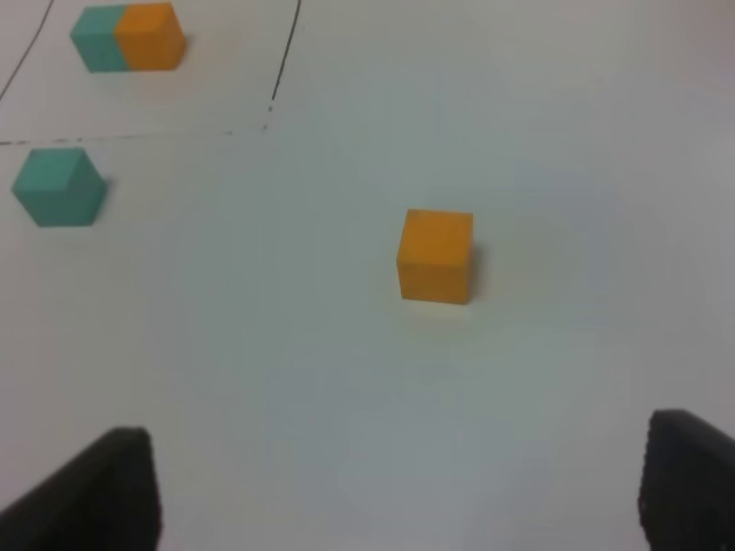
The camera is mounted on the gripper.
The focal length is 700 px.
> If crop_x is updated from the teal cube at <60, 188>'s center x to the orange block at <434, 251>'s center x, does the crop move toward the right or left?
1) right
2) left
1)
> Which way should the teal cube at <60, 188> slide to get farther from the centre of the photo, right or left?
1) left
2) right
1)
